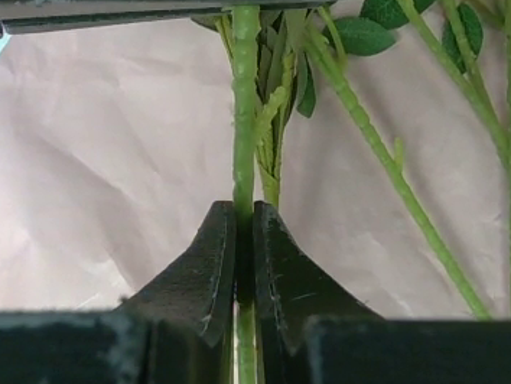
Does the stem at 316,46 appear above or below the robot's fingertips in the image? Above
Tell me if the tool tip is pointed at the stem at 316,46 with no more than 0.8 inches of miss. No
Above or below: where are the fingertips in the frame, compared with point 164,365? Above
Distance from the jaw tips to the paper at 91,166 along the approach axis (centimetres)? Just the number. 8.8
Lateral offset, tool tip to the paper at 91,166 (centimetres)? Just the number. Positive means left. 7.7
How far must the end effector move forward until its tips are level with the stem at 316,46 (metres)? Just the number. 0.118
